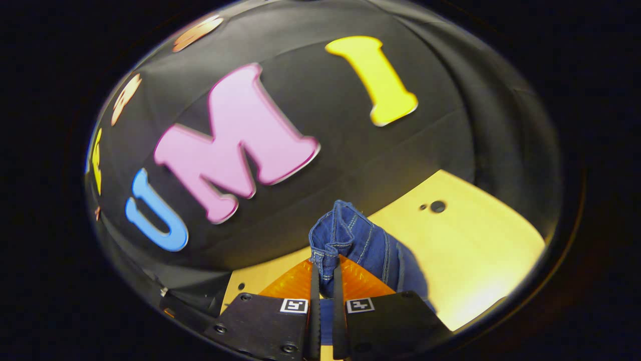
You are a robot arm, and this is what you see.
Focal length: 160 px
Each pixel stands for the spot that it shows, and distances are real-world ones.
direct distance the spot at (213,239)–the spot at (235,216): 16.3cm
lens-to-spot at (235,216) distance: 39.5cm
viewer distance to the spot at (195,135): 27.0cm
